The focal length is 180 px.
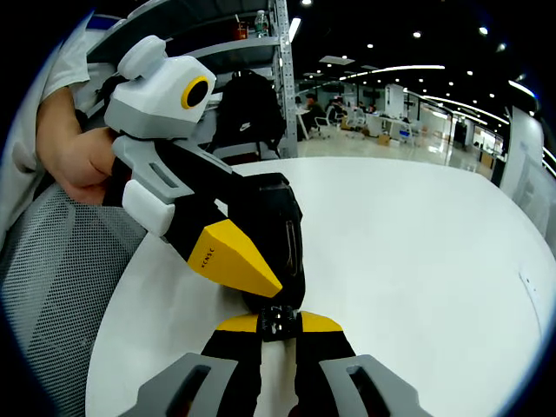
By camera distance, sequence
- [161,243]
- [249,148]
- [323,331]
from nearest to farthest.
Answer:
[323,331]
[161,243]
[249,148]

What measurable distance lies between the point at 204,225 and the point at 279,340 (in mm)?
93

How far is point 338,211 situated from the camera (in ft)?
0.83

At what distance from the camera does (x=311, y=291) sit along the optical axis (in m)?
0.15

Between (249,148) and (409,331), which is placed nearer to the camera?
(409,331)

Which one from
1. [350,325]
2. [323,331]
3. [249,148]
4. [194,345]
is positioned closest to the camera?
[323,331]

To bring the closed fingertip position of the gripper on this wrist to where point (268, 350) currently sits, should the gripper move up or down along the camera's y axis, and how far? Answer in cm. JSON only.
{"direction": "down", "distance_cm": 3.0}

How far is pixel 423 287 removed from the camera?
0.13 meters

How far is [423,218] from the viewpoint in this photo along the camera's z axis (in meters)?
0.22

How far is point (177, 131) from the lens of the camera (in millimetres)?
109

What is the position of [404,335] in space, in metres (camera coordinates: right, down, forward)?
(0.091, 0.087, 0.093)

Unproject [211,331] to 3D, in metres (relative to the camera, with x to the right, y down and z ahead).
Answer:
(-0.051, 0.082, 0.110)

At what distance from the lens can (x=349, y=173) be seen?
0.37 m

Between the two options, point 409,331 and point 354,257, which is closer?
point 409,331

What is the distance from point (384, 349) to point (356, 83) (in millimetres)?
6197

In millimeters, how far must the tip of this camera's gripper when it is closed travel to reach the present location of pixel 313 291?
39

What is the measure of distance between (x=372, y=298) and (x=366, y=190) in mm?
212

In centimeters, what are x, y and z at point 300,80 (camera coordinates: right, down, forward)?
(53.8, -404.0, 421.3)

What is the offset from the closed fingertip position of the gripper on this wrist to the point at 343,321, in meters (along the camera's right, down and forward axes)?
(0.046, 0.021, 0.000)

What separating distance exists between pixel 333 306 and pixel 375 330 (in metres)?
0.04

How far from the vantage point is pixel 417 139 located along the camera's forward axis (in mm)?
3414

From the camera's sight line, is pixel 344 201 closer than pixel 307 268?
No

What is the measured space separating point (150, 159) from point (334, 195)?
0.884 feet

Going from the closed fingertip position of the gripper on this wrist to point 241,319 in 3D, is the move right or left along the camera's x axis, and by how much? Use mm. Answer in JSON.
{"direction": "left", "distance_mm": 27}

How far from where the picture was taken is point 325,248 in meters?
0.20

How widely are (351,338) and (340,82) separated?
6.10 meters

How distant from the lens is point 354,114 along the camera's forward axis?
4.03 metres
